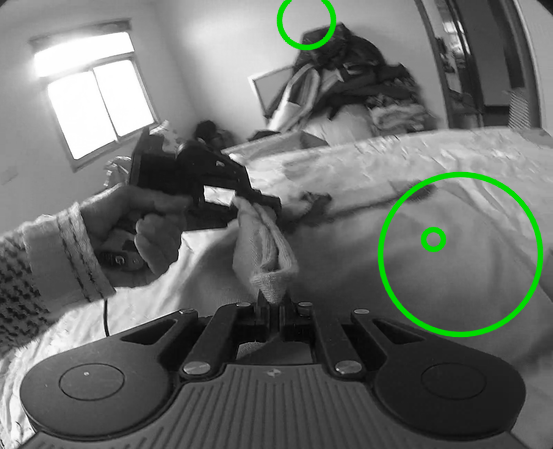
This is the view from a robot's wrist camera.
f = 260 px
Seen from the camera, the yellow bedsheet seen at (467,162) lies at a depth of 1ft.
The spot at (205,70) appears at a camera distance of 8ft.
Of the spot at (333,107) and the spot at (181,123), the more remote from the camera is the spot at (181,123).
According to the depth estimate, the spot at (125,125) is 7ft from the camera.
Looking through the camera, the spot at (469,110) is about 8ft away.
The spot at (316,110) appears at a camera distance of 6ft.
